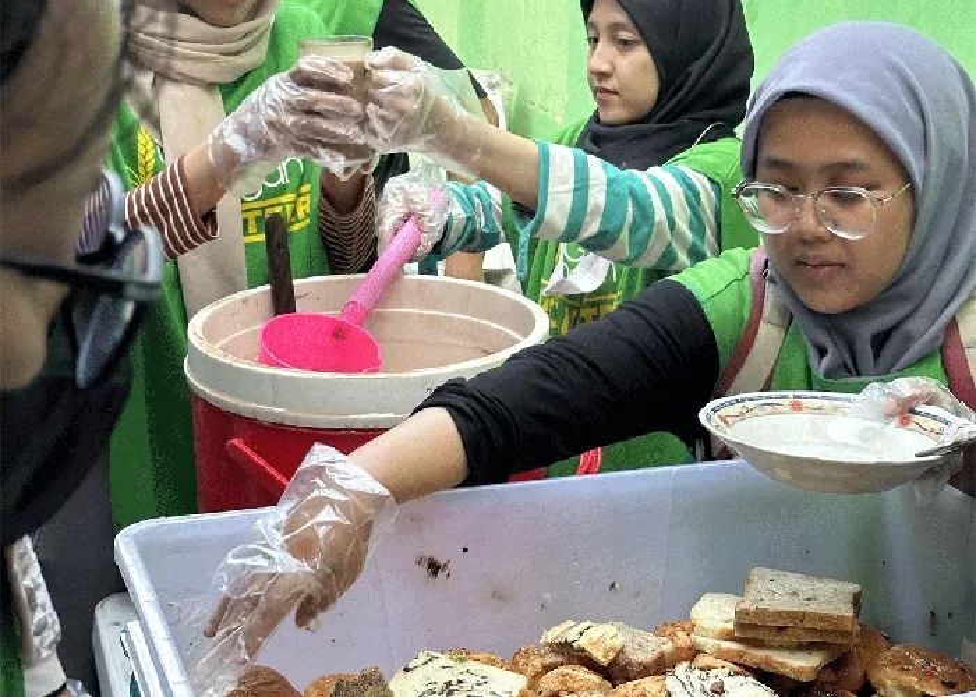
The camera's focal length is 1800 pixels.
Tell me the width of the girl wearing eyeglasses at <674, 340> in the real world.
Just about 0.43 metres.
Guess the length of the white ceramic bowl at <824, 439>.
Maybe 0.21 metres.
If you measured straight from the round eyeglasses at <826, 204> to the girl wearing eyeglasses at <674, 340> with a ruler, what would you get?
Approximately 0.18 metres.
How far away from the viewer does the pink plastic scoop at <342, 329> sit?
Roughly 1.92 metres.
What would a ruler say the round eyeglasses at <826, 204> is, lengthwise?
It comes to about 0.15 metres.
